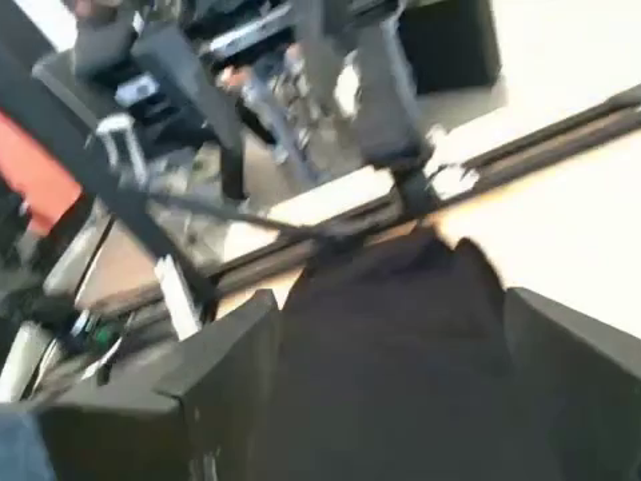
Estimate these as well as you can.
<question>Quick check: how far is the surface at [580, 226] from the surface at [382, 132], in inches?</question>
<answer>approx. 10.3 inches</answer>
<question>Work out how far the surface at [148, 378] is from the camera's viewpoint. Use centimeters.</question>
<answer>approx. 6.5 centimeters</answer>
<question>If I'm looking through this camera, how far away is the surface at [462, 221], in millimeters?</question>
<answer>approx. 587 millimeters</answer>
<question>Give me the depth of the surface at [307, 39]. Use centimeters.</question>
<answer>approx. 24.2 centimeters</answer>
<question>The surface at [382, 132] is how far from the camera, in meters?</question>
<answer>approx. 0.536 meters</answer>
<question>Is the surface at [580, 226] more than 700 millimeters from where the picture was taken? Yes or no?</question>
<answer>no</answer>
